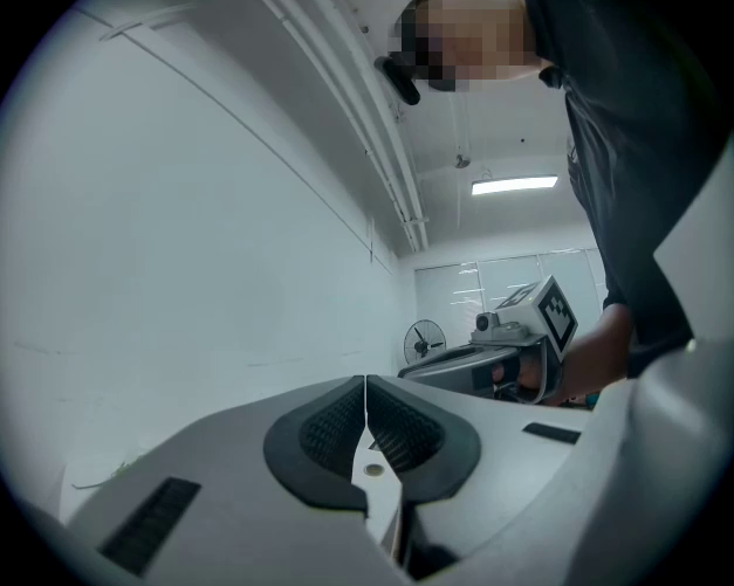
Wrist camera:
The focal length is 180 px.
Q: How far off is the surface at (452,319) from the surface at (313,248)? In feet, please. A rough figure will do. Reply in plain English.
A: 8 ft or so.
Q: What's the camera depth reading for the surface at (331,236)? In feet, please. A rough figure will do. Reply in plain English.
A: I'd estimate 4 ft.
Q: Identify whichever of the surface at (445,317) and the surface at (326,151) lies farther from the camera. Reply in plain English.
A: The surface at (445,317) is the farther one.
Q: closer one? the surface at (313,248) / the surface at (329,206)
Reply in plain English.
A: Pretty sure it's the surface at (313,248).
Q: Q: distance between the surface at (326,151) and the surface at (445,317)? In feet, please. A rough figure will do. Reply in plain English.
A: It's about 9 ft.
